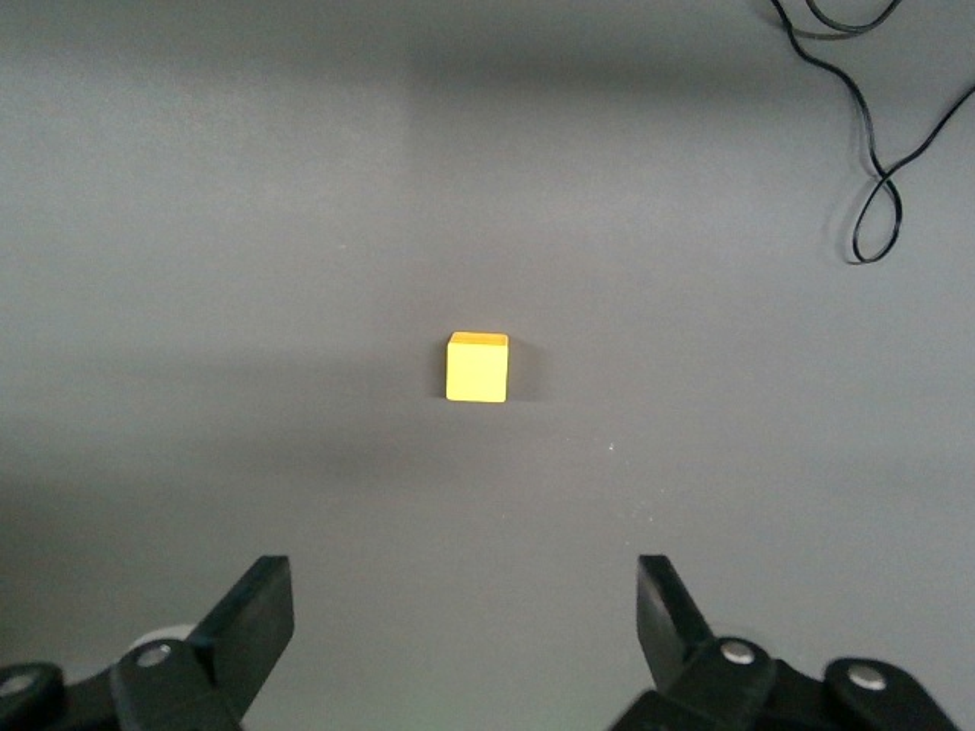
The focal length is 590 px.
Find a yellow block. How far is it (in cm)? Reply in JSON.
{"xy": [476, 354], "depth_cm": 49.3}
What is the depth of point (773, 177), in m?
0.51
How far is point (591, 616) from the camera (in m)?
0.61
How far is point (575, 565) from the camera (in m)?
0.60
